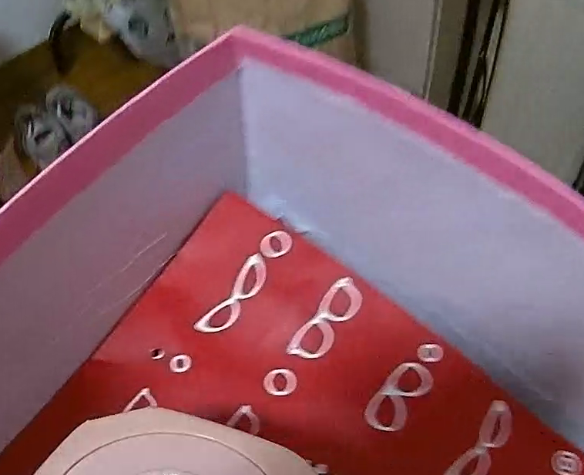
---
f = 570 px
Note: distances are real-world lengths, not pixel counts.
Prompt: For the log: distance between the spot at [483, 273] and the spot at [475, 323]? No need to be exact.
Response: approx. 2 cm

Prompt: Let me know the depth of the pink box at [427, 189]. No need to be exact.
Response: approx. 18 cm

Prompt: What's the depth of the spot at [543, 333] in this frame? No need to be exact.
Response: approx. 18 cm

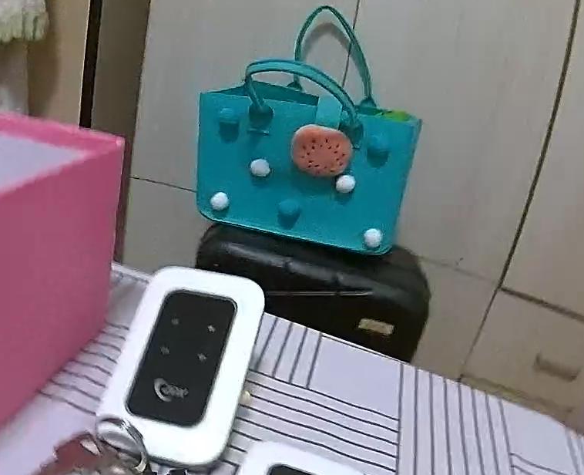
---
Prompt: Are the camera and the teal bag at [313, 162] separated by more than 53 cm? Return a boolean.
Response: true

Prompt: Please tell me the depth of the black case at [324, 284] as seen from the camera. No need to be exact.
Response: approx. 82 cm

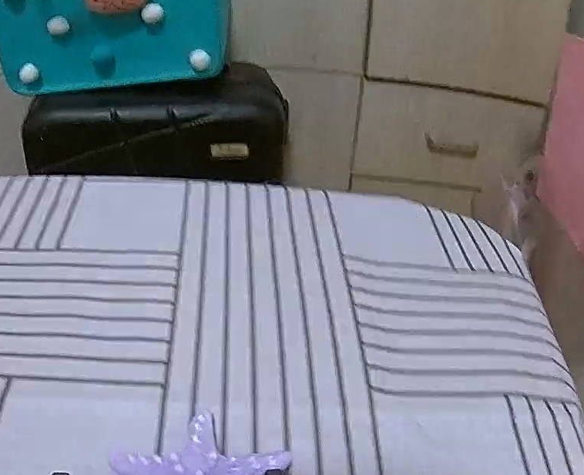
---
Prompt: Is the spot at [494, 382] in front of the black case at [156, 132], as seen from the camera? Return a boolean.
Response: true

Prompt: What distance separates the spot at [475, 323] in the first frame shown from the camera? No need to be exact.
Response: approx. 20 cm

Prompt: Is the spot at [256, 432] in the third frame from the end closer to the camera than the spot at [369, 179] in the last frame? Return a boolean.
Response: true

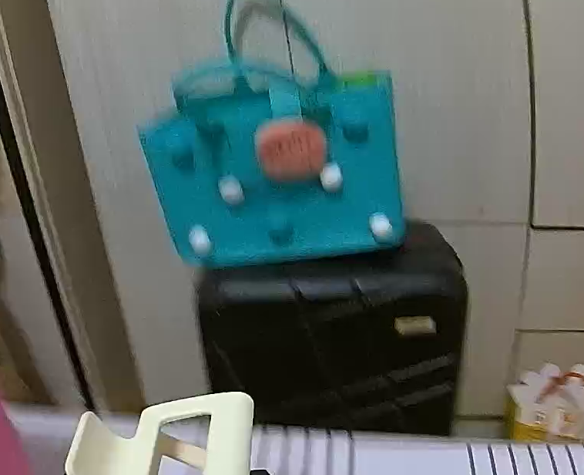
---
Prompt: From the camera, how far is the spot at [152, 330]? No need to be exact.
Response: approx. 101 cm

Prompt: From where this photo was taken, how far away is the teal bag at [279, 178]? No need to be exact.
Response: approx. 70 cm

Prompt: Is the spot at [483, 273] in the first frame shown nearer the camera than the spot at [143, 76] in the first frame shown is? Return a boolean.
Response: true

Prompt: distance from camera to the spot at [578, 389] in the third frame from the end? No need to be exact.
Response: approx. 103 cm

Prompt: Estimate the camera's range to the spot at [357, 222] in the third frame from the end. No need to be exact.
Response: approx. 84 cm

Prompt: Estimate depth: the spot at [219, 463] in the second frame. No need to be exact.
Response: approx. 24 cm

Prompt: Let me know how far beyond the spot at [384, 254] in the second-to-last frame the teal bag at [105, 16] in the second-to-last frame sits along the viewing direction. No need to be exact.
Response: approx. 41 cm

